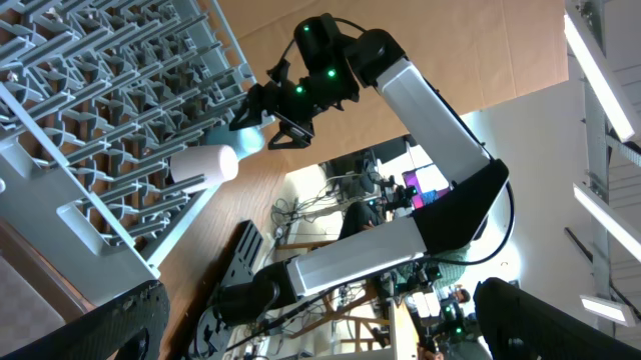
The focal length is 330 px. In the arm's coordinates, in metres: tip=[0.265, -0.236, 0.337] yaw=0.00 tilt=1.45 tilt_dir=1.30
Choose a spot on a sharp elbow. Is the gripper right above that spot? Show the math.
Sharp elbow: at (481, 190)
Spot straight below the gripper: left of the image
Gap right in the image ≈ 0.245 m
Gap up in the image ≈ 0.230 m
Image right, in the arm's axes = (cos(yaw), sin(yaw)) = (cos(0.00), sin(0.00)) = (1.000, 0.000)
Image up, in the arm's axes = (-sin(yaw), cos(yaw)) = (0.000, 1.000)
Move = gap right × image right + gap up × image up = 0.245 × (1.000, 0.000) + 0.230 × (0.000, 1.000) = (0.245, 0.230) m
Target = tip + move = (0.265, -0.236) + (0.245, 0.230) = (0.510, -0.006) m
Distance to move = √(0.245² + 0.230²) = 0.336 m
Lined up (within 0.02 m)? 0.336 ≥ 0.02, so no
